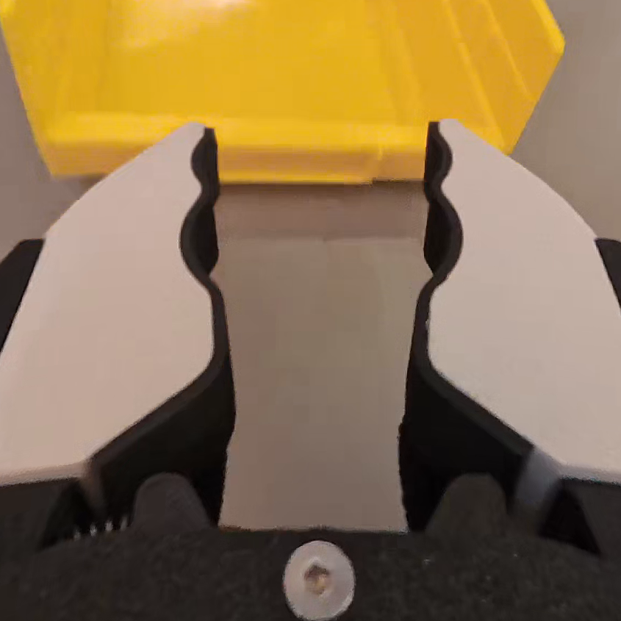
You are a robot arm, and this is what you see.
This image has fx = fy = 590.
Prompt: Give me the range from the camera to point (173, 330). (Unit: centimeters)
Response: About 8.0 cm

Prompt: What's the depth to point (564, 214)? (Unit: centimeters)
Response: About 9.5 cm

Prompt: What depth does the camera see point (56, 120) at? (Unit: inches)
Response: About 8.9 in

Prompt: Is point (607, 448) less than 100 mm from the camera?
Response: Yes

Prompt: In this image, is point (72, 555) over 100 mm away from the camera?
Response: No

